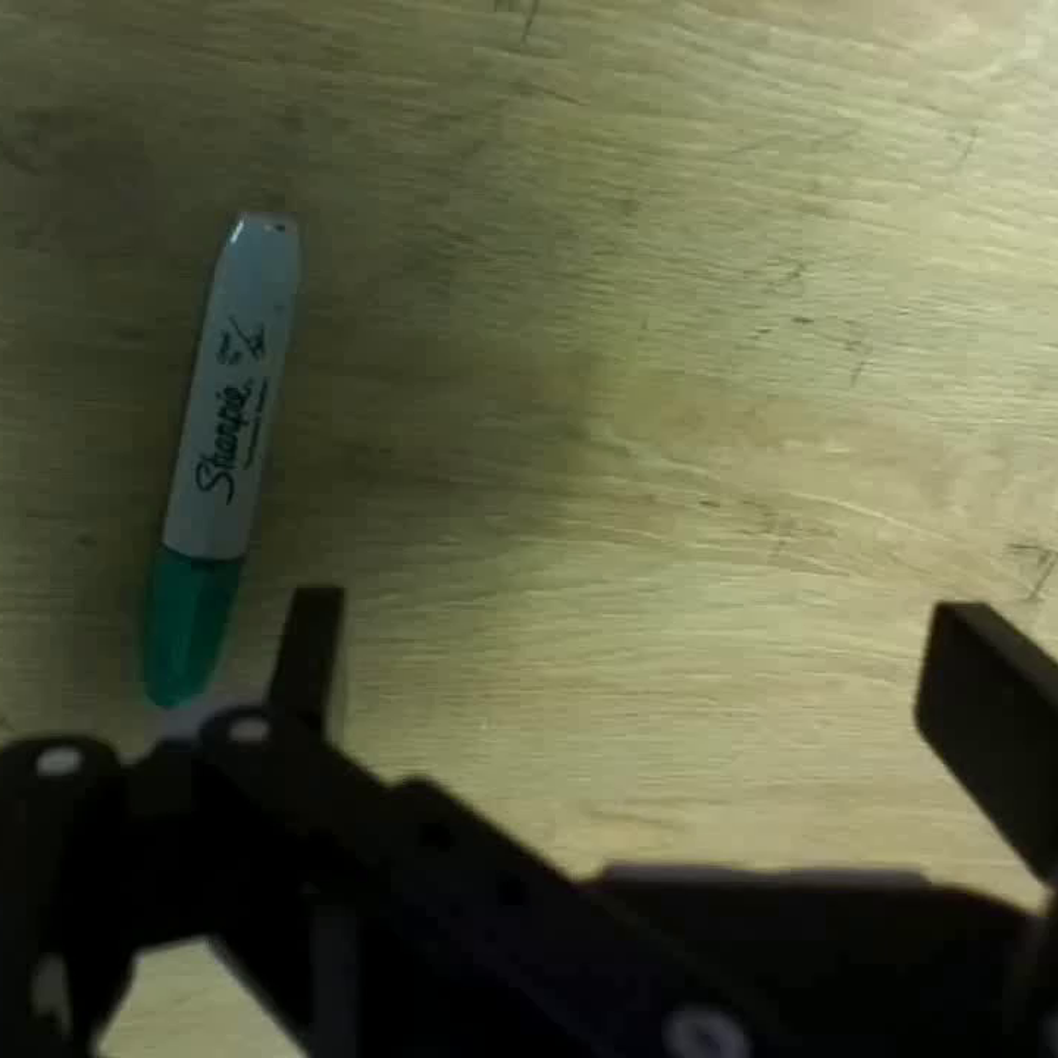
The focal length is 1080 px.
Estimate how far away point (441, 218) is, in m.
0.26
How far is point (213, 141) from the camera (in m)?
0.24
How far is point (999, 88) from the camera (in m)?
0.28
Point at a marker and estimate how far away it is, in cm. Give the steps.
Location: (256, 274)
Edge pixels: (177, 451), (264, 469)
Apparent span = √((264 - 177)² + (469 - 451)²) = 89 px
True span ≈ 2.2 cm
Distance = focal length · true span / apparent span = 1080 · 2.2 / 89 = 26.7 cm
